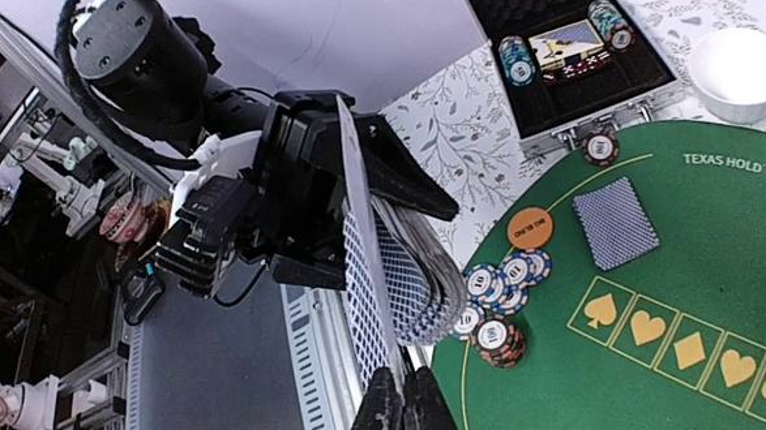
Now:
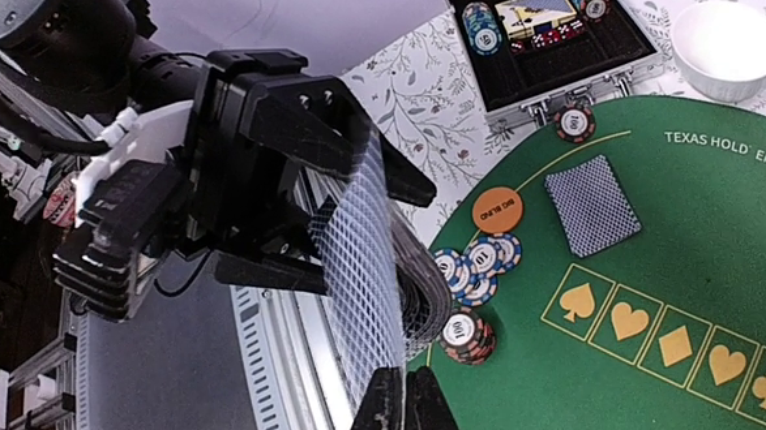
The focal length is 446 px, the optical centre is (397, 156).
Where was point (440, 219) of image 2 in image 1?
[478, 237]
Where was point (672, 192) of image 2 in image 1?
[689, 209]
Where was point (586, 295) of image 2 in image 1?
[608, 304]
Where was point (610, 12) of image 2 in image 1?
[634, 42]
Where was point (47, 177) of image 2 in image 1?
[100, 197]
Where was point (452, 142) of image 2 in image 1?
[489, 167]
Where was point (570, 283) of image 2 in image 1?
[594, 293]
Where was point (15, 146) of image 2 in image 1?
[69, 166]
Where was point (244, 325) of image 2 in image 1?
[295, 334]
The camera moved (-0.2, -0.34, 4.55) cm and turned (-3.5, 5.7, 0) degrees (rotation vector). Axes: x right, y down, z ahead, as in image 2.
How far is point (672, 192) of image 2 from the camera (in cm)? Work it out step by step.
Match in image 1: (689, 209)
Lens distortion: too large to triangulate
Depth by eye ≈ 34.2 cm
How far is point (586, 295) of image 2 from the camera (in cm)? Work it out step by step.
Match in image 1: (608, 304)
Lens distortion: too large to triangulate
Depth by eye ≈ 33.0 cm
